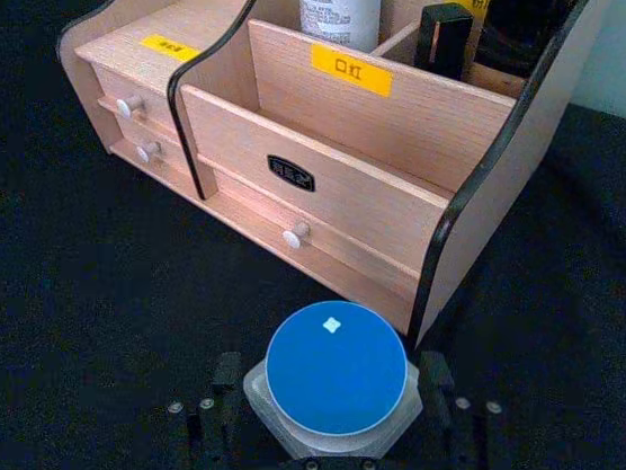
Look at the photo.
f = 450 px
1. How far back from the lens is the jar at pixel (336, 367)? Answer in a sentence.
Measured from the camera, the jar at pixel (336, 367) is 6.4 in away.
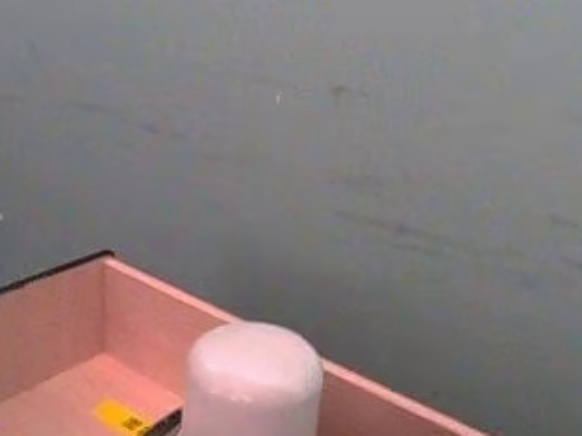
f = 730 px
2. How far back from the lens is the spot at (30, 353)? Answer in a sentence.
Measured from the camera, the spot at (30, 353) is 12.8 in away.
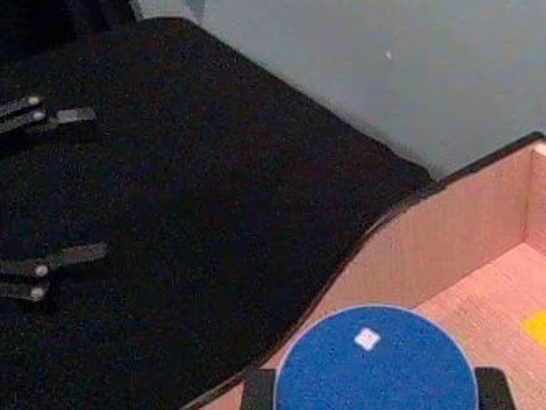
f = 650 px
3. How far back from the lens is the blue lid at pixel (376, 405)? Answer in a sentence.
Measured from the camera, the blue lid at pixel (376, 405) is 5.8 in away.
